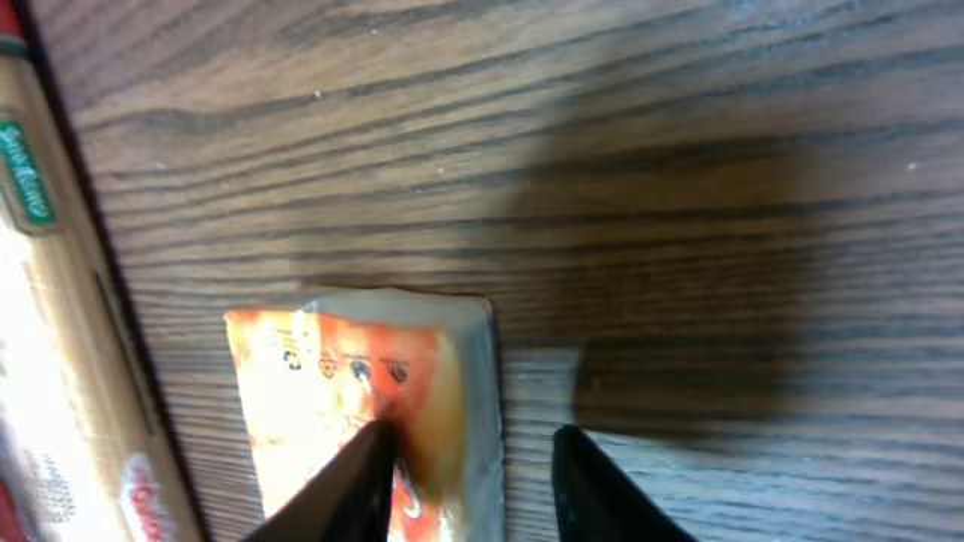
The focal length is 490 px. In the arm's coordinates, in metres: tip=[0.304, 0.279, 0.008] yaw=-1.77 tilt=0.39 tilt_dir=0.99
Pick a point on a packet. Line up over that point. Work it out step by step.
Packet: at (353, 356)
Spot straight below the gripper: (476, 448)
Offset right in the picture ≈ -0.023 m
Offset up in the picture ≈ 0.018 m
Picture right, in the arm's axes = (cos(yaw), sin(yaw)) = (cos(-1.77), sin(-1.77)) = (-0.198, -0.980)
Picture up, in the arm's axes = (-sin(yaw), cos(yaw)) = (0.980, -0.198)
Move = offset right × picture right + offset up × picture up = -0.023 × (-0.198, -0.980) + 0.018 × (0.980, -0.198) = (0.022, 0.019) m
Goal = tip + move = (0.304, 0.279) + (0.022, 0.019) = (0.326, 0.298) m
Distance to move = √(0.022² + 0.019²) = 0.029 m
Lined up already (within 0.02 m)? 0.029 ≥ 0.02, so no
